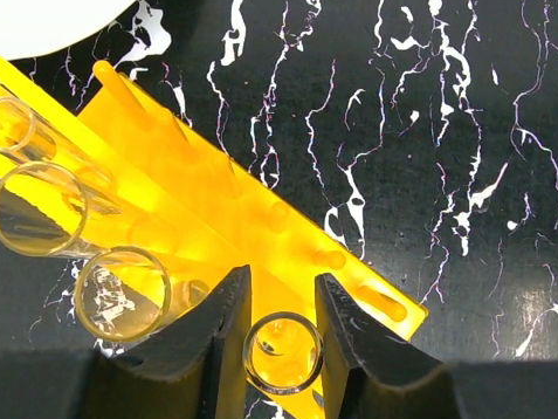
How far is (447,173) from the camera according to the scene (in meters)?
0.280

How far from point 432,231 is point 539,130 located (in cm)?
9.6

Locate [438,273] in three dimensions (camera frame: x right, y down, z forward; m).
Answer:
(0.096, 0.039, 0.272)

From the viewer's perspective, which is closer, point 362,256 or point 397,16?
point 362,256

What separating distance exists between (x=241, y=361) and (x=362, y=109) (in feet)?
0.677

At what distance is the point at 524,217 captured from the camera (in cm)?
27.7

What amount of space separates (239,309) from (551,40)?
293 mm

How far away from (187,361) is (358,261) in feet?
0.639

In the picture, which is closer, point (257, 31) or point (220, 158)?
point (220, 158)

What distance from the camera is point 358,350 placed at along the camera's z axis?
0.272 ft

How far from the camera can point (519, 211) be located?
0.910 ft

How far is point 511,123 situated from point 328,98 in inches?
4.63

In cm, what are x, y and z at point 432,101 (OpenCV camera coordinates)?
(9.6, -6.8, 28.6)

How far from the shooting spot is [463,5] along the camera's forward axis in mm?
294

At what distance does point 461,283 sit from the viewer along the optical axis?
10.67 inches

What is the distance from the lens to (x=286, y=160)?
11.00 inches

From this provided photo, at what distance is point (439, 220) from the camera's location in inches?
10.86

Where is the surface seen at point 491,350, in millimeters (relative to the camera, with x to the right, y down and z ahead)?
(128, 85, 266)

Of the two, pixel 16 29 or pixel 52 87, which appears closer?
pixel 16 29

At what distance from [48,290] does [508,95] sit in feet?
1.004

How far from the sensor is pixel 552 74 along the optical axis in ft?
0.949
